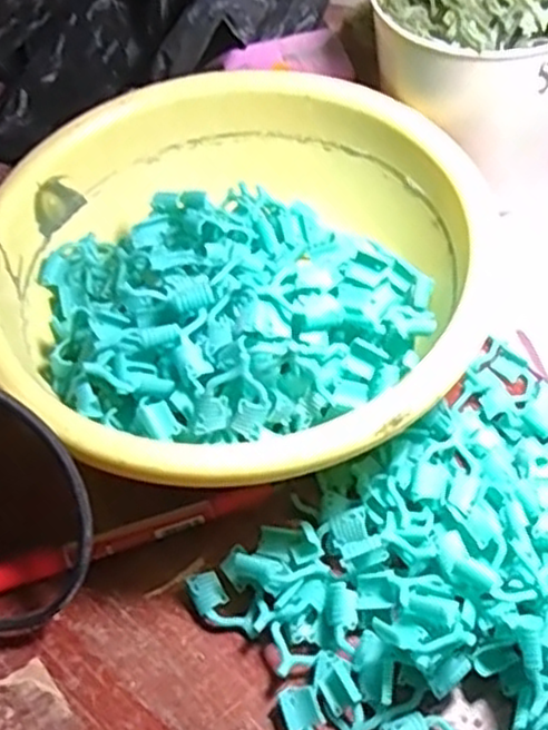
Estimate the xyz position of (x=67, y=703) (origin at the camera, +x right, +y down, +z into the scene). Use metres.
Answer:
(-0.081, 0.133, 0.315)

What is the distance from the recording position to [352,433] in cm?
29.2

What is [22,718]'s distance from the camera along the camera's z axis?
1.030 feet

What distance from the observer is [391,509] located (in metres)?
0.324

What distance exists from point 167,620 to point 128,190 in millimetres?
226

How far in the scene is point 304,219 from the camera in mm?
405

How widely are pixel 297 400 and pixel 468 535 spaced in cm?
8.6

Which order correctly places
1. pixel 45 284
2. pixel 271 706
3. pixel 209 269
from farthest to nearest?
pixel 45 284
pixel 209 269
pixel 271 706

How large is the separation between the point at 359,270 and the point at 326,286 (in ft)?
0.050

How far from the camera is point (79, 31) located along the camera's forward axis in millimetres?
510

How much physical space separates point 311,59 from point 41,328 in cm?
21.8

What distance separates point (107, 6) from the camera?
50.9 cm

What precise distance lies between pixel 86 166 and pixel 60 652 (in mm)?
234

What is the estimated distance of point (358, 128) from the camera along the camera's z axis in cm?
41.0

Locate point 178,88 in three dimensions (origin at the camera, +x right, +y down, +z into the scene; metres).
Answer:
(-0.049, -0.144, 0.416)

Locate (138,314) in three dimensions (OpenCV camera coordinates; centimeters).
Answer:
(-5.9, -2.2, 34.8)

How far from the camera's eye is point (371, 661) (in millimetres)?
302

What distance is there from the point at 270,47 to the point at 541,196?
0.178 meters

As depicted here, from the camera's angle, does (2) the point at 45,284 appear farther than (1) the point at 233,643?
Yes

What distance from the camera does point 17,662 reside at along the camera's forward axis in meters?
0.327

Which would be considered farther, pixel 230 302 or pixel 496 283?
pixel 496 283

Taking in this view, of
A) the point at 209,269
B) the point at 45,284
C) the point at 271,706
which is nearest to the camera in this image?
the point at 271,706
